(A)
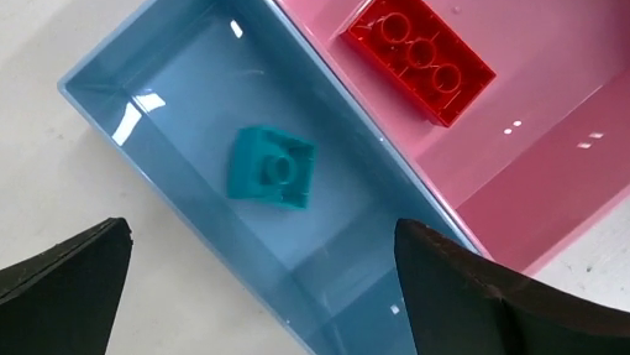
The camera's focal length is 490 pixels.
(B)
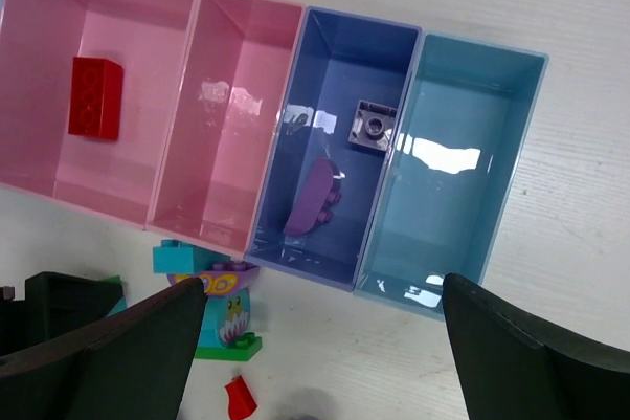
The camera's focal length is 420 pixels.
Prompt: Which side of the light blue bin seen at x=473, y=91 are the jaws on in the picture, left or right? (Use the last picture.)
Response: Left.

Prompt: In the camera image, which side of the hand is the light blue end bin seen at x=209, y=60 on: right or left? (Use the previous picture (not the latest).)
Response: Left.

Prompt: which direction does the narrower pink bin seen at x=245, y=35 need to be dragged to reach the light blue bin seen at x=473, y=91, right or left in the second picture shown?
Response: Right.

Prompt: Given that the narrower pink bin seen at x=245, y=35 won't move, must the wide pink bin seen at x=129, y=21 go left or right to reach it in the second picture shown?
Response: Right.

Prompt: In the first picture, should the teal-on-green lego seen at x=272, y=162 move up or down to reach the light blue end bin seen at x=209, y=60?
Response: Up.

